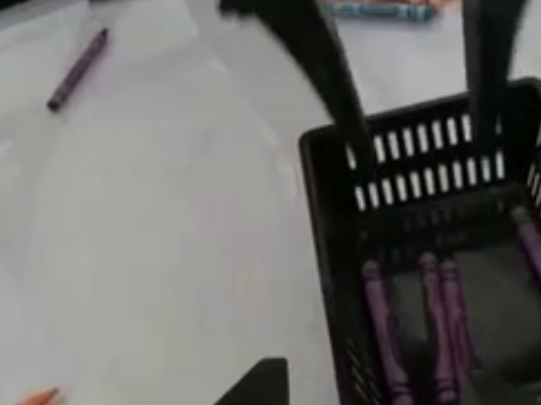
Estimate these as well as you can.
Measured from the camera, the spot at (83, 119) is 0.50 m away.
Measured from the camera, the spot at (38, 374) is 0.35 m away.
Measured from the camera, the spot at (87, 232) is 0.41 m away.
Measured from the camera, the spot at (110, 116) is 0.49 m away.
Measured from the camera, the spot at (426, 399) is 0.28 m away.
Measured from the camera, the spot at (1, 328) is 0.38 m away.
